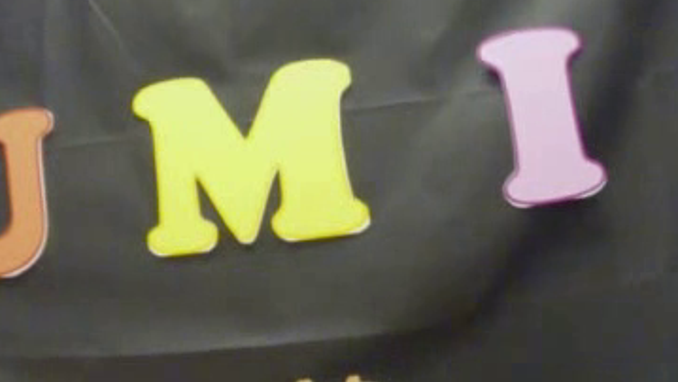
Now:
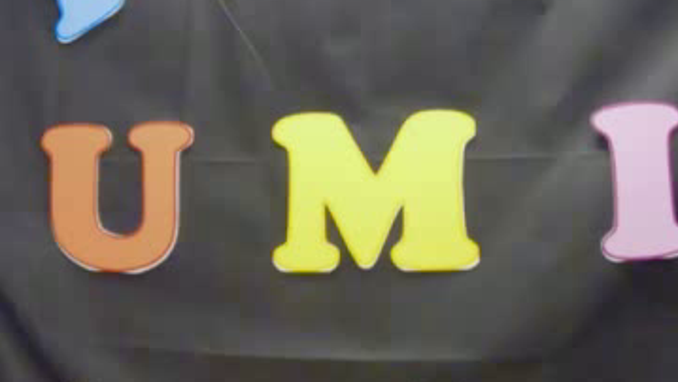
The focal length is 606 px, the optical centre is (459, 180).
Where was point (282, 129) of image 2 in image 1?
[143, 101]
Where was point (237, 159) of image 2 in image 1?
[100, 140]
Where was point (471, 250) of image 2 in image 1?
[359, 211]
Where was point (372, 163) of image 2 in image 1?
[242, 127]
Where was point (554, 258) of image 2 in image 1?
[452, 210]
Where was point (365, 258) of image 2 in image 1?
[245, 232]
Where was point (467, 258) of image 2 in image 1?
[355, 220]
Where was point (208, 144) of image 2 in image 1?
[70, 127]
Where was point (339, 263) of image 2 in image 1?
[217, 241]
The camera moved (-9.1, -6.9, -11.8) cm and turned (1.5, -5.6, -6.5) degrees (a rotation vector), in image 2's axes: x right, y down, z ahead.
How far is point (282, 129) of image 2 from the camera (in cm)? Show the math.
Same point in image 1: (143, 101)
Lens distortion: too large to triangulate
Depth by eye ≈ 102.6 cm
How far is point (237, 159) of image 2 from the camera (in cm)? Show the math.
Same point in image 1: (100, 140)
Lens distortion: too large to triangulate
Depth by eye ≈ 101.0 cm
